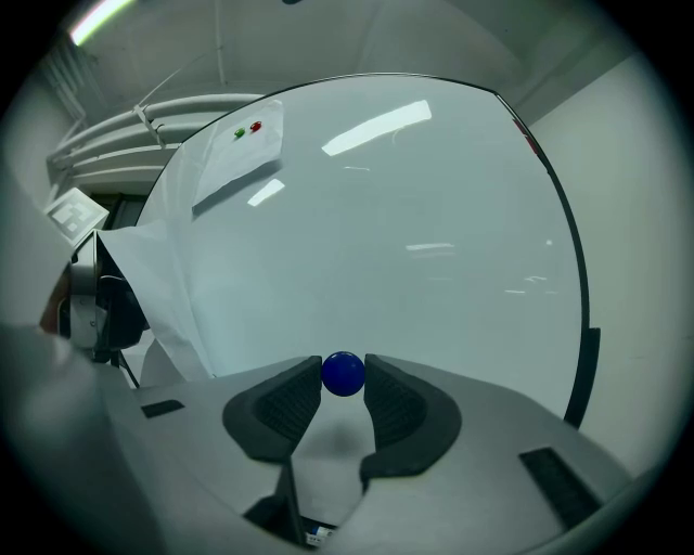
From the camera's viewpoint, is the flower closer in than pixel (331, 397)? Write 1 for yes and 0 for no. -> I can't tell, because I don't see any flower.
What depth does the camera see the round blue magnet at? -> I'd estimate 98 millimeters.
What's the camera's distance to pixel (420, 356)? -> 125 millimeters or so.
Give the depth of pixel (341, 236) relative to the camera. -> About 163 millimeters from the camera.
